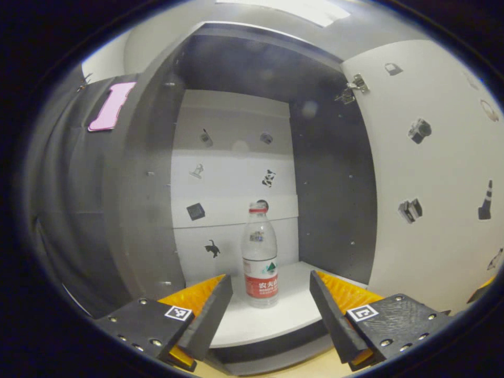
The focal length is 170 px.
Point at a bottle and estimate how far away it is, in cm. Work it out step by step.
Pixel: (259, 238)
Edge pixels: (242, 256), (277, 252)
Size in the image = √((277 − 242)² + (256 − 252)²) = 35 px
True size ≈ 5.8 cm
Depth = focal length × true size ÷ size in the image = 170 × 5.8 ÷ 35 = 28.2 cm
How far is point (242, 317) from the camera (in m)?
0.225
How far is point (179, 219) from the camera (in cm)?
36.0
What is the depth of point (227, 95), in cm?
43.9
